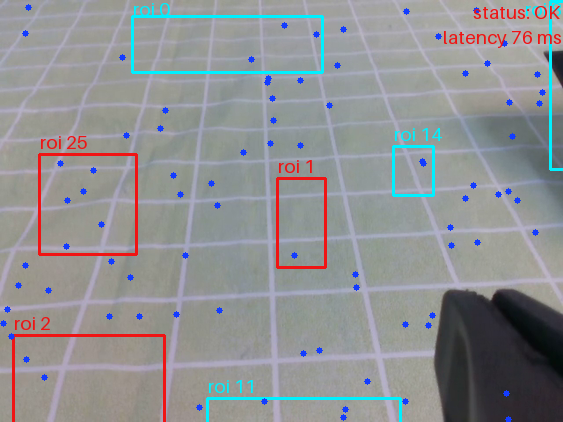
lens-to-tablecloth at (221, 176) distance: 36 cm
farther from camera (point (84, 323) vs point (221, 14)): point (221, 14)
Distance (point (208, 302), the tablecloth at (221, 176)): 11 cm
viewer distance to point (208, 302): 28 cm
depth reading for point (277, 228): 32 cm
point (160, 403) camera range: 24 cm
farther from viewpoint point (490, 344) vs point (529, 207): point (529, 207)
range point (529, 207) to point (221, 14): 40 cm
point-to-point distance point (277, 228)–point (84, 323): 12 cm
